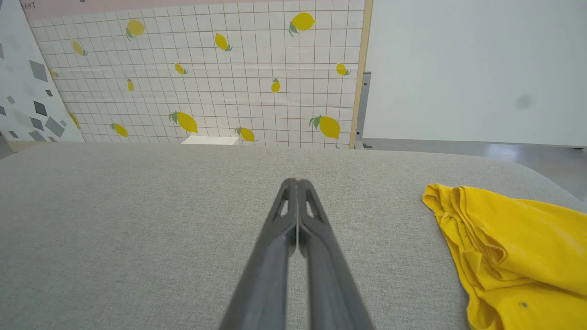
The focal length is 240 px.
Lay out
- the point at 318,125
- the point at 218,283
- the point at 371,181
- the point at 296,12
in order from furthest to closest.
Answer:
1. the point at 318,125
2. the point at 296,12
3. the point at 371,181
4. the point at 218,283

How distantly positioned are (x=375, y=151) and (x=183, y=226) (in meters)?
0.339

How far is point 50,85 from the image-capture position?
38.33 inches

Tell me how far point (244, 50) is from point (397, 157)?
64.4cm

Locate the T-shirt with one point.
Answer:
[523,252]

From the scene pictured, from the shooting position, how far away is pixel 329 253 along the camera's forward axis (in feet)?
0.233

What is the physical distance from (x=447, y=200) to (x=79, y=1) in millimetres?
1210

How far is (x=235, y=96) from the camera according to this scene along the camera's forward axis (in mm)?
905

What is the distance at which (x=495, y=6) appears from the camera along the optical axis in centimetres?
80.4

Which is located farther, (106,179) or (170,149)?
(170,149)

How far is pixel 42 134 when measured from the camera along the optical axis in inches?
44.76

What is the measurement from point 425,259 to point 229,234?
0.201 metres

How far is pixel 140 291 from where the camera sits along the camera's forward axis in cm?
21.4

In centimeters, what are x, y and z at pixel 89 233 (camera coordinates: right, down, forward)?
(-23.3, 7.8, 26.8)

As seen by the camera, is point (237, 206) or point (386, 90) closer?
point (237, 206)

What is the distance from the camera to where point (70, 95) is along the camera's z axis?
0.989 metres

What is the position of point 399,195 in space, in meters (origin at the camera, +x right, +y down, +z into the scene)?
(0.141, 0.040, 0.324)

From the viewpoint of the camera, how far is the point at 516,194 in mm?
335
